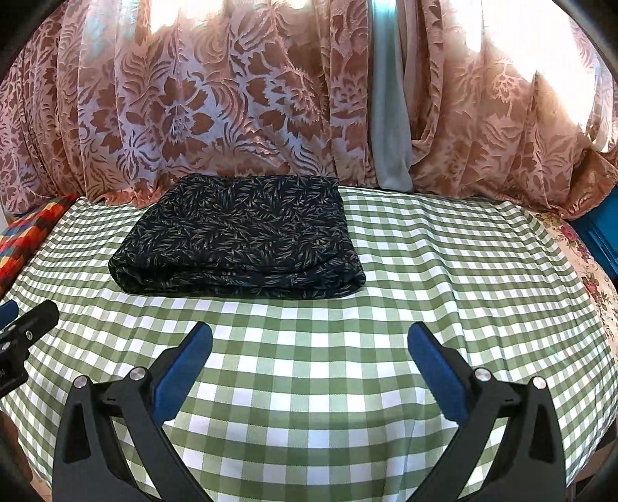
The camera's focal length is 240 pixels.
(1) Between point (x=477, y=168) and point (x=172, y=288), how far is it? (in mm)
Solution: Approximately 540 millimetres.
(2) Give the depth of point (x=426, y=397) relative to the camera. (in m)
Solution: Approximately 0.153 metres.
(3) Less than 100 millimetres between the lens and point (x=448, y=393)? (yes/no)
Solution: yes
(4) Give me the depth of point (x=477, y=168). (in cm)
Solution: 35.7 centimetres.
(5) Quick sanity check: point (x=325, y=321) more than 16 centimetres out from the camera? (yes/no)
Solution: yes
